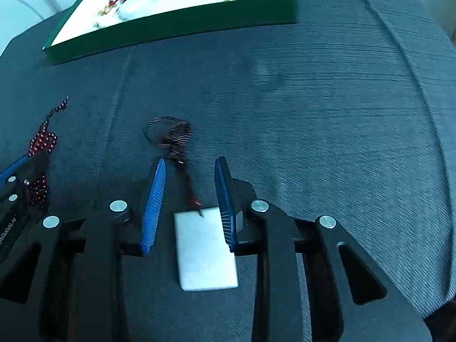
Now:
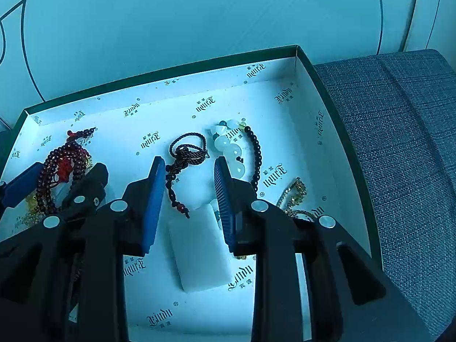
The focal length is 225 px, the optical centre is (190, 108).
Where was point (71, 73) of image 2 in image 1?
out of view
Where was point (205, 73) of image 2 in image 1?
out of view
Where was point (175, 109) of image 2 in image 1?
out of view
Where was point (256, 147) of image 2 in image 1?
out of view
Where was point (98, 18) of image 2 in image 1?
out of view
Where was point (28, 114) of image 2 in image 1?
out of view
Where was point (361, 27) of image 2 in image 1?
out of view
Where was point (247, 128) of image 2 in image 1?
out of view
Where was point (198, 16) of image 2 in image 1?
out of view
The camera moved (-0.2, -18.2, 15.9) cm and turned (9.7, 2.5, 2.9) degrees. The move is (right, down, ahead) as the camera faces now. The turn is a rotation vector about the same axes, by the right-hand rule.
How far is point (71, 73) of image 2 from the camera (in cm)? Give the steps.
Match in image 1: out of view, so can't triangulate
Depth by eye ≈ 25.6 cm
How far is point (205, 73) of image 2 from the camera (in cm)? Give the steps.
Match in image 1: out of view, so can't triangulate
Depth by eye ≈ 19.9 cm
